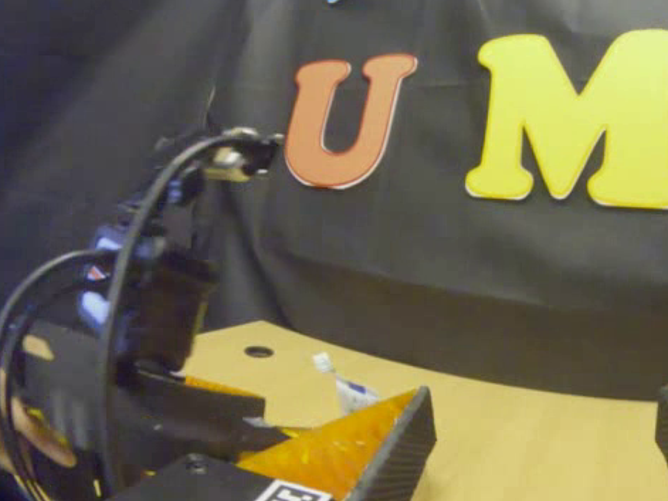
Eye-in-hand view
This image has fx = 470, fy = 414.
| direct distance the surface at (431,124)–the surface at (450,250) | 25.9 centimeters |
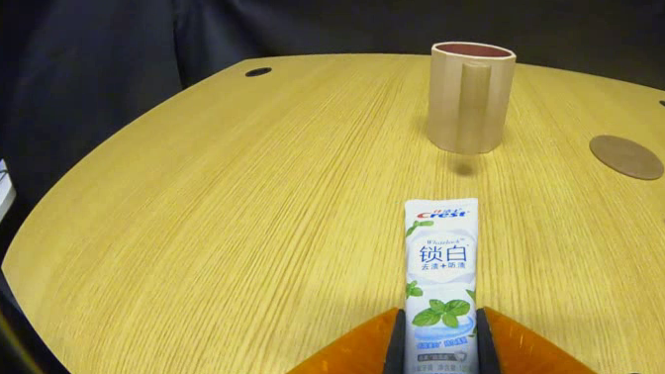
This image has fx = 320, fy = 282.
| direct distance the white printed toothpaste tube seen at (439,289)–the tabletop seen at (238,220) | 14.8 centimeters |
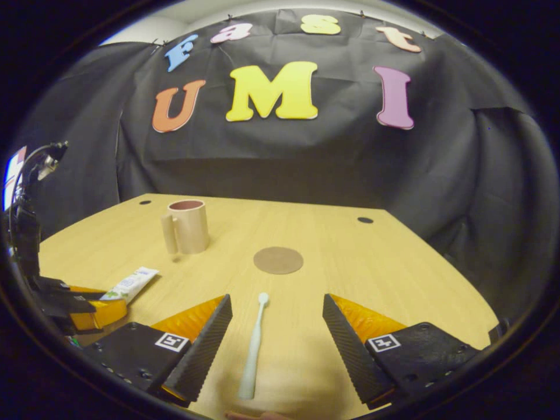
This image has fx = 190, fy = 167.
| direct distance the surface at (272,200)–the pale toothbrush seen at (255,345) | 62.9 centimeters |
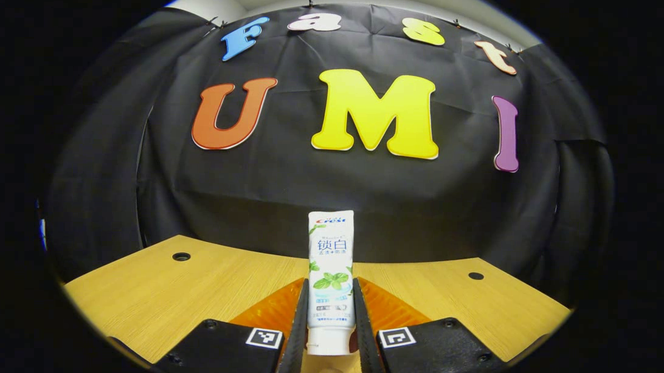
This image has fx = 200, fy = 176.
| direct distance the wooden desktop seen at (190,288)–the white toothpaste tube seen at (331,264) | 32.4 centimeters |
